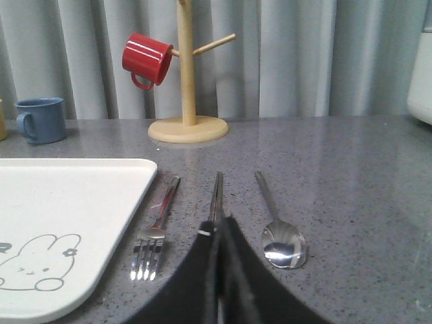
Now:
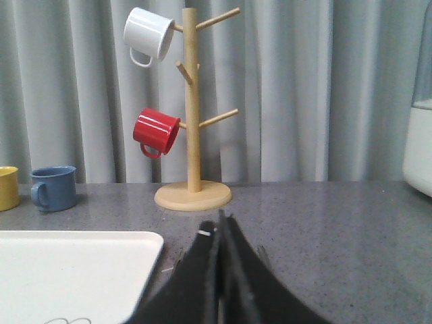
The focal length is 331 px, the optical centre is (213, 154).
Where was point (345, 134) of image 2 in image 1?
[349, 66]
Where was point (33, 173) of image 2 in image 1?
[18, 103]
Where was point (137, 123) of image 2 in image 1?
[126, 49]
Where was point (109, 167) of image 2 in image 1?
[100, 102]
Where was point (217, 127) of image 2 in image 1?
[213, 61]
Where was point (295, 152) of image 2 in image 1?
[295, 86]
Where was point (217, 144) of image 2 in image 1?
[213, 78]
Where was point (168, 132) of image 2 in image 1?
[159, 60]
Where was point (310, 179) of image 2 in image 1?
[310, 114]
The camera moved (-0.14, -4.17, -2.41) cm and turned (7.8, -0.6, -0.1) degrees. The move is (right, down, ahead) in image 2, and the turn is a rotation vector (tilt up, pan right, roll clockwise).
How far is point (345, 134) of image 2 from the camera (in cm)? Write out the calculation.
Match in image 1: (349, 66)
Lens distortion: small
With the camera's turn undone = (349, 66) rotated by (-7.8, 0.6, 0.1) degrees = (350, 113)
Disparity in y = 113 - 134 = -21 px
Pixels from centre = 113 - 154 = -41 px
Depth = (focal length × move down - pixels from centre × move ahead) / disparity = (331 × (-4.17) - (-41) × (-2.41)) / (-21) = (-1380.27 - 98.81) / (-21) = -1479.08 / (-21) = 70.4 cm
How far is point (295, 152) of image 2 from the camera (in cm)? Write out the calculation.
Match in image 1: (295, 86)
Lens distortion: small
With the camera's turn undone = (295, 86) rotated by (-7.8, 0.6, 0.1) degrees = (297, 132)
Disparity in y = 132 - 152 = -20 px
Pixels from centre = 132 - 154 = -22 px
Depth = (focal length × move down - pixels from centre × move ahead) / disparity = (331 × (-4.17) - (-22) × (-2.41)) / (-20) = (-1380.27 - 53.02) / (-20) = -1433.29 / (-20) = 71.7 cm
